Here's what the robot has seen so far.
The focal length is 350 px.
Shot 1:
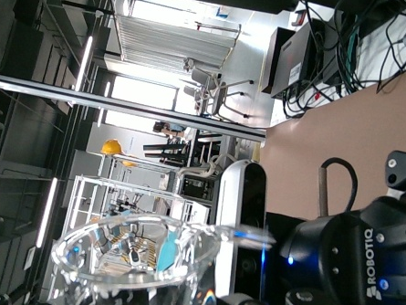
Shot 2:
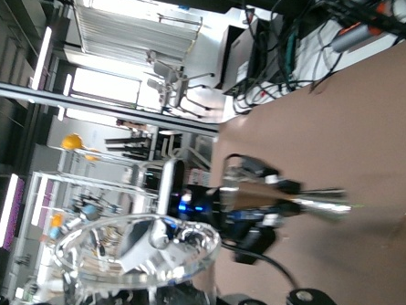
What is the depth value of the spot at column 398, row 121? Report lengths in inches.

Approximately 19.3in.

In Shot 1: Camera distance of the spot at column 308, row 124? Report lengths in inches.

Approximately 38.2in.

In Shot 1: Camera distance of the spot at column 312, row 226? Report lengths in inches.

Approximately 8.5in.

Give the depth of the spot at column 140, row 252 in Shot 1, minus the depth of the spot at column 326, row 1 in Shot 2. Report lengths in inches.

-17.4in.

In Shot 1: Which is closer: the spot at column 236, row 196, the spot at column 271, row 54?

The spot at column 236, row 196.

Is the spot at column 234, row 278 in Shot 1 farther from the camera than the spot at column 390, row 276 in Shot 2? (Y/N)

N.

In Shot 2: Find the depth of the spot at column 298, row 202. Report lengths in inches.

Approximately 15.3in.

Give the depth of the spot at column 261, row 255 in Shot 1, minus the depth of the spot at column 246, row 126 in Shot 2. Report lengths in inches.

-32.7in.

